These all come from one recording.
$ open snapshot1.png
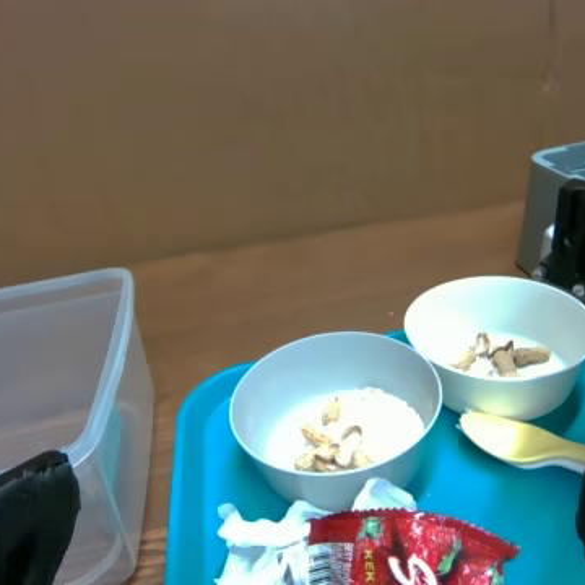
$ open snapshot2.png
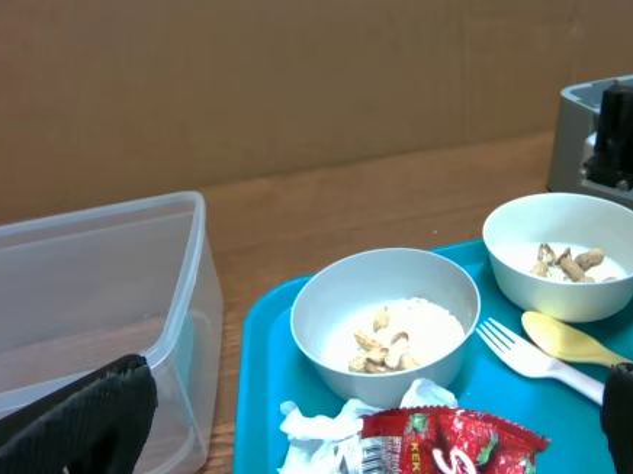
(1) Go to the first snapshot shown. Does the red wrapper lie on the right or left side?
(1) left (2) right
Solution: 2
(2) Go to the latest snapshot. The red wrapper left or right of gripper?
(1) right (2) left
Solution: 1
